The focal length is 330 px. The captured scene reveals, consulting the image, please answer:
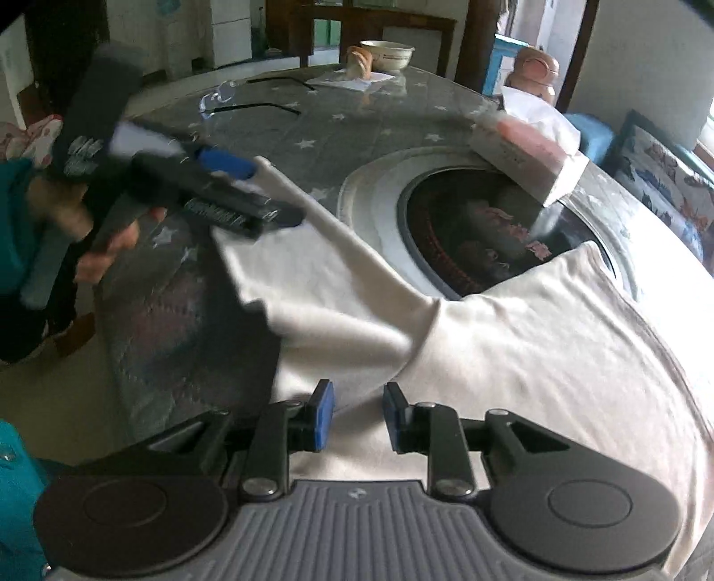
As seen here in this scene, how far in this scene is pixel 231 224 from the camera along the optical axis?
6.64 inches

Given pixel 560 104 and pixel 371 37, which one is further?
pixel 371 37

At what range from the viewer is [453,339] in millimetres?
188

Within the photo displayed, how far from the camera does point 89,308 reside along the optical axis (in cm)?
19.1

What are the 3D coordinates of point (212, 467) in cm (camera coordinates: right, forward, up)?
(-3.3, 6.4, -3.5)

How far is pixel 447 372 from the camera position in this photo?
178 millimetres

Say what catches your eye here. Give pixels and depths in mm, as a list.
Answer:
- shirt (513, 339): 202 mm

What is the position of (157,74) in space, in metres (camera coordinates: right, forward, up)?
(-2.230, 2.459, 2.630)

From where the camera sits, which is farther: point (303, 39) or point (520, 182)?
point (303, 39)

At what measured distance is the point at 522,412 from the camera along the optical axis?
0.172 meters

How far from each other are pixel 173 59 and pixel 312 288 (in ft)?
13.090

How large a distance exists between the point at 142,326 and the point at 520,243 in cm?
30.9

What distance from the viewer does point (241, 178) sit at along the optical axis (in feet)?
0.891

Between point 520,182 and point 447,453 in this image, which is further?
point 520,182

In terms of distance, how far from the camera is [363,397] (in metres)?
0.166

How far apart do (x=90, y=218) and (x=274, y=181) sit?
0.162 m

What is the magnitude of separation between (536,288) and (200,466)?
0.821 feet

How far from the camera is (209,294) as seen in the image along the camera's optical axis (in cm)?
20.7
